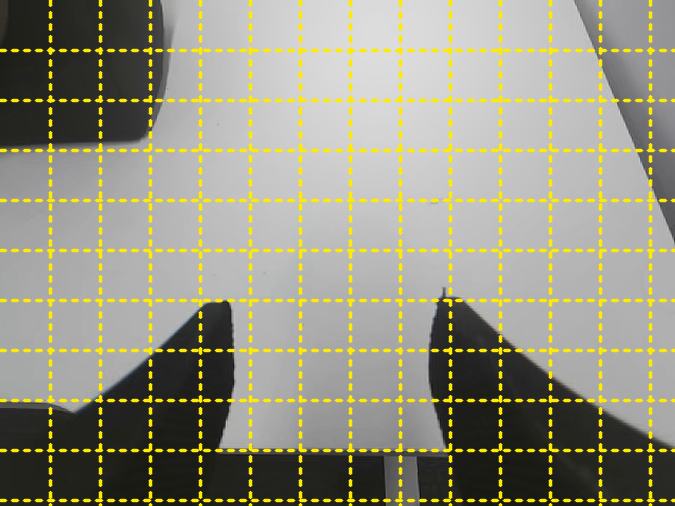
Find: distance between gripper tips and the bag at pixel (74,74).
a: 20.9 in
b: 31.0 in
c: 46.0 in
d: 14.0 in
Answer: d
